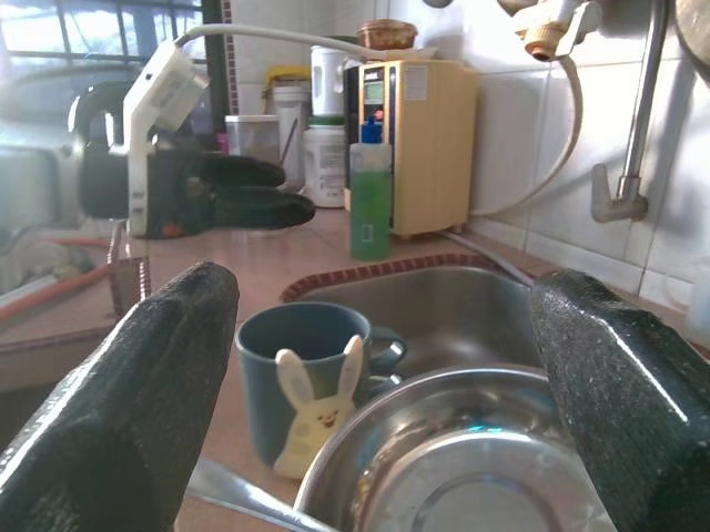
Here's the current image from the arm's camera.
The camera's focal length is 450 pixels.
The length of the bottle at pixel (371, 155) is about 20.8 cm.
The true width of the bottle at pixel (371, 155) is 5.9 cm.
The distance separating the cream rabbit-shaped utensil at pixel (322, 416) and the mug at pixel (304, 396) is roughly 1.9 cm.
